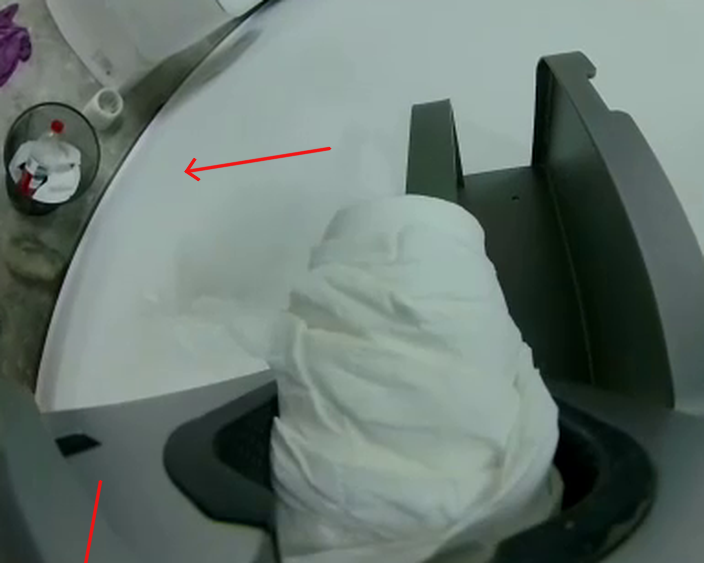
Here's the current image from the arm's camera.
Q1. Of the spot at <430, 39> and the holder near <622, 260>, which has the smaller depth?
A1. holder near <622, 260>

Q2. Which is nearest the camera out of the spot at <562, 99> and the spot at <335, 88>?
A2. spot at <562, 99>

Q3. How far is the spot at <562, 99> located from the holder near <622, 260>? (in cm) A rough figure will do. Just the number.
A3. 9

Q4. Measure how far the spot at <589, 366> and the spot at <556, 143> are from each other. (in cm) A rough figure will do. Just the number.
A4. 13

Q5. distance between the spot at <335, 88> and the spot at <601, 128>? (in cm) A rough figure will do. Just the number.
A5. 35

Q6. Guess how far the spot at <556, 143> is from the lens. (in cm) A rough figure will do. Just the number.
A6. 12

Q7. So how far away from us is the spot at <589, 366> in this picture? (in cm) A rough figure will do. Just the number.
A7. 11

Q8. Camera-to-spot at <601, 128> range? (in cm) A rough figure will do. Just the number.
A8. 7

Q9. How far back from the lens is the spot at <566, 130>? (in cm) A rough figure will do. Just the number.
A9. 10

